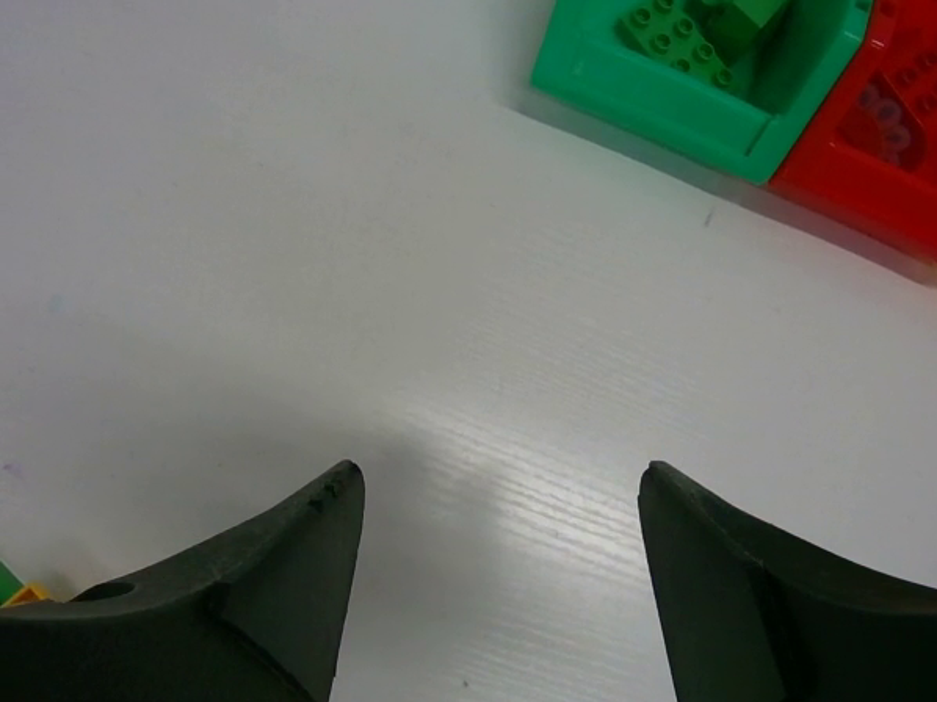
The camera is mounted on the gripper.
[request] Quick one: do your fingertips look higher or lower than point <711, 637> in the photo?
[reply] The fingertips are higher in the photo.
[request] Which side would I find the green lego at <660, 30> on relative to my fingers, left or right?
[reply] Compared with the jaws, the green lego at <660, 30> is off to the right.
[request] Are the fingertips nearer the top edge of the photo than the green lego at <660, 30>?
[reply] No.
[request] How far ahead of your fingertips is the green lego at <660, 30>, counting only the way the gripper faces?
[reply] To be level with the green lego at <660, 30>, the gripper must still advance 9.9in.
